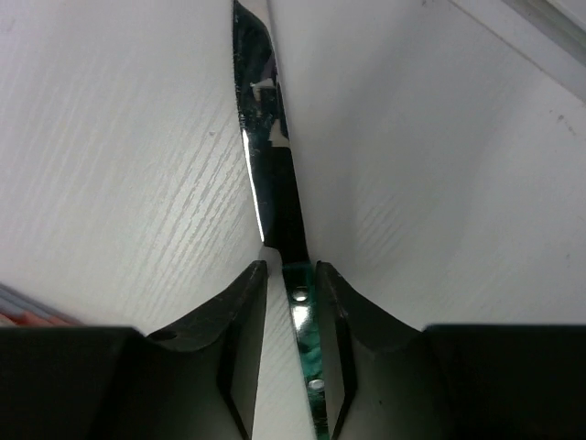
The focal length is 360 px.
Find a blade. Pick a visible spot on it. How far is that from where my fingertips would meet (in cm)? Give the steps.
Where the fingertips would meet: at (289, 269), depth ≈ 14.9 cm
Blade: at (259, 96), depth ≈ 12.8 cm
Ahead = object depth − fingertip depth = 12.8 − 14.9 = -2.1 cm
Right of the fingertips ≈ -1.1 cm
Down from the fingertips ≈ -6.4 cm
Total distance = √(ahead² + right² + down²) = √((-2.1)² + (-1.1)² + (-6.4)²) = 6.8 cm
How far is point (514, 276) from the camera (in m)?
0.148
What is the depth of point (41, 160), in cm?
13.9
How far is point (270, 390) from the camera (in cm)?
16.7
